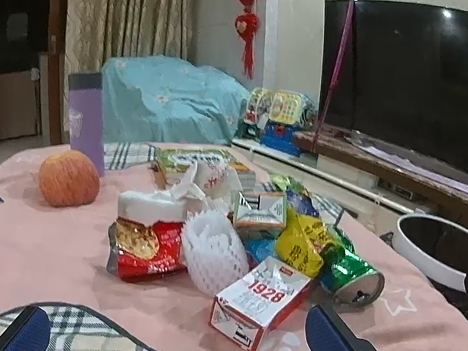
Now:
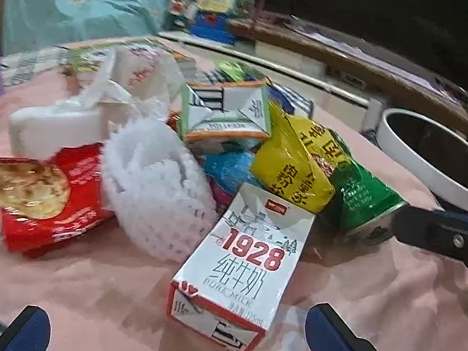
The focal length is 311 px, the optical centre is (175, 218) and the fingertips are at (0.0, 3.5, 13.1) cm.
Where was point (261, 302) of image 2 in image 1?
[264, 314]
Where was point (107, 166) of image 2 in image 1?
[186, 234]
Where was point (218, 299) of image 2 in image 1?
[239, 308]
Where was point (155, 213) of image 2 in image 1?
[211, 263]
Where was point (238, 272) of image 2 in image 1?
[254, 300]
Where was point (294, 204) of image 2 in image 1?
[298, 270]
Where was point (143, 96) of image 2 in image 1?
[213, 196]
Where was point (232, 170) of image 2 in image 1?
[263, 249]
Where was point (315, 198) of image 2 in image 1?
[310, 267]
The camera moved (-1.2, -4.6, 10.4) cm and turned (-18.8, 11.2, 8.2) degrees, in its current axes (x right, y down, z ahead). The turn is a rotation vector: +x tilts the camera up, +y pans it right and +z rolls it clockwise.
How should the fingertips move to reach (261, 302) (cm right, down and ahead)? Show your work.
Match in image 1: (264, 314)
Lens distortion: small
With the camera's turn undone = (264, 314) rotated by (18.8, -11.2, -8.2) degrees = (203, 199)
Disparity in y = 199 - 302 = -103 px
Pixels from centre = 199 - 218 = -19 px
Depth = (focal length · move down - pixels from centre · move ahead) / disparity = (311 · (-4.6) - (-19) · 10.4) / (-103) = (-1430.6 - (-197.6)) / (-103) = -1233 / (-103) = 12.0 cm
Right of the camera ≈ 3.5 cm
Down from the camera ≈ 3.4 cm
Offset = (right, down, depth) - fingertips = (3.5, 3.4, 12.0) - (0.0, 3.5, 13.1) = (3.5, -0.1, -1.1) cm
Between the fingers? maybe
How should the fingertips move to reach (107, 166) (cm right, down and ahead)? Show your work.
Match in image 1: (186, 234)
Lens distortion: small
With the camera's turn undone = (186, 234) rotated by (18.8, -11.2, -8.2) degrees = (118, 132)
Disparity in y = 132 - 166 = -34 px
Pixels from centre = 132 - 218 = -86 px
Depth = (focal length · move down - pixels from centre · move ahead) / disparity = (311 · (-4.6) - (-86) · 10.4) / (-34) = (-1430.6 - (-894.4)) / (-34) = -536.2 / (-34) = 15.8 cm
Right of the camera = (x - centre x) · depth / focal length = (107 - 175) · 15.8 / 311 = -3.5 cm
Down from the camera = (y - centre y) · depth / focal length = (166 - 218) · 15.8 / 311 = -2.6 cm
Offset = (right, down, depth) - fingertips = (-3.5, -2.6, 15.8) - (0.0, 3.5, 13.1) = (-3.5, -6.1, 2.7) cm
Between the fingers? no
